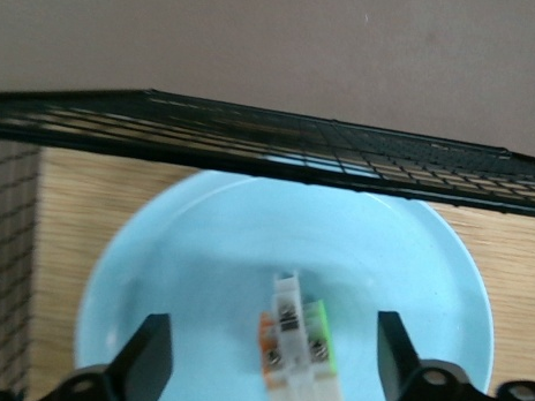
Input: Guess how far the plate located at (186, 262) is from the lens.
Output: 205 mm
